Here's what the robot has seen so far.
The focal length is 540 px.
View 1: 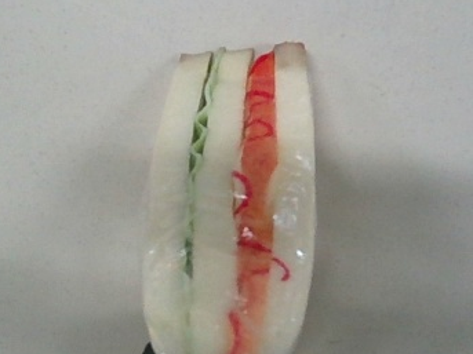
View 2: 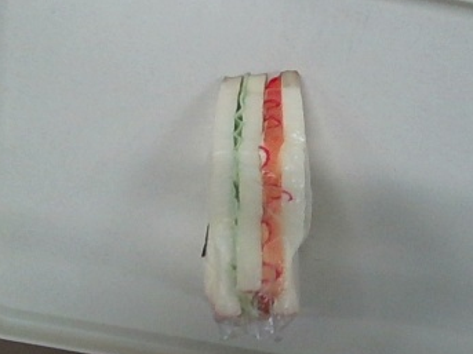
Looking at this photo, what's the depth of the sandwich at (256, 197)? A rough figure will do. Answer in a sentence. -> It's 0.26 metres away.
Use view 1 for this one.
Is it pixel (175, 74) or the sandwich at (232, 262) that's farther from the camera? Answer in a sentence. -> Pixel (175, 74) is further away.
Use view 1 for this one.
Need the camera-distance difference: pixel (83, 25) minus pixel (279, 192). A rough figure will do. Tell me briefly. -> By about 0.06 metres.
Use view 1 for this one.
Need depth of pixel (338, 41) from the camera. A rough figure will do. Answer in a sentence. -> Its depth is about 0.20 metres.
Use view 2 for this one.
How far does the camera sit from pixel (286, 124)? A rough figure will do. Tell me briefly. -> 0.28 metres.
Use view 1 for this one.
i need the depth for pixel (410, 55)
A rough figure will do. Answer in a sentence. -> Pixel (410, 55) sits about 0.20 metres away.
